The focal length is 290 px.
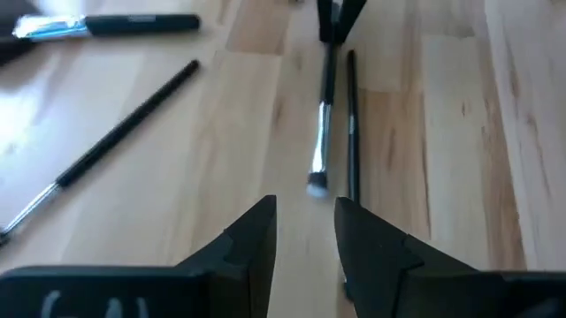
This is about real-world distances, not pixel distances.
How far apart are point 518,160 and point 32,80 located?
290 mm

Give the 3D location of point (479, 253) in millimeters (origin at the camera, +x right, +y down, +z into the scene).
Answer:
(94, 44, 137)

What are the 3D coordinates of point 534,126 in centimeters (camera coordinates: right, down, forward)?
(14.2, -2.0, 16.1)

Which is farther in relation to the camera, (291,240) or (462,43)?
(462,43)

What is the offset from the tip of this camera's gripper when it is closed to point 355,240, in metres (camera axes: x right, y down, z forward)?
(0.010, 0.004, -0.026)

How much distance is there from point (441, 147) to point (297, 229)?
9.2 cm

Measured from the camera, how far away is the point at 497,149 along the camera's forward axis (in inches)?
6.16

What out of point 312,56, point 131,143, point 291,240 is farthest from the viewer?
point 312,56

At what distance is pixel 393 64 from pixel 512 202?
0.10 m

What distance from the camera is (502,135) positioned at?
16.0cm

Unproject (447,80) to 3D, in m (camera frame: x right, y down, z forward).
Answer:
(0.099, -0.049, 0.173)

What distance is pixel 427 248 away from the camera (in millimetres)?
68

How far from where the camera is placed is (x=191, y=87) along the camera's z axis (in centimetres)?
17.4

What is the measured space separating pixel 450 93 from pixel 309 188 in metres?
0.10

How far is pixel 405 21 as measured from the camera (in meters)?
0.19

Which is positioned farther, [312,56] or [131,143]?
[312,56]

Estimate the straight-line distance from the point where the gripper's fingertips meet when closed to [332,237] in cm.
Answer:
3.8

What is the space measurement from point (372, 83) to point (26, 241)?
20.4 centimetres

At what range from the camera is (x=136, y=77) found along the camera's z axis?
0.582ft

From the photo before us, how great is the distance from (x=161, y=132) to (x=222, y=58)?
6.1cm

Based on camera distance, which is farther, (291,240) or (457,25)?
(457,25)

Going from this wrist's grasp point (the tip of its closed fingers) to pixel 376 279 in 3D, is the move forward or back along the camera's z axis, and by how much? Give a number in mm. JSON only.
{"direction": "back", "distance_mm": 39}

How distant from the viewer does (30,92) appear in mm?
174

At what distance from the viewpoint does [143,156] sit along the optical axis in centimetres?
15.8

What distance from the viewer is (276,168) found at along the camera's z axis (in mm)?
154

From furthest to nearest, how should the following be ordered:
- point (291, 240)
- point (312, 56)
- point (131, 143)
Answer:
1. point (312, 56)
2. point (131, 143)
3. point (291, 240)

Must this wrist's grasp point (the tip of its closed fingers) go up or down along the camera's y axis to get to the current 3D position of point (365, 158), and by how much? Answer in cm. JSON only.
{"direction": "up", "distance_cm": 2.0}
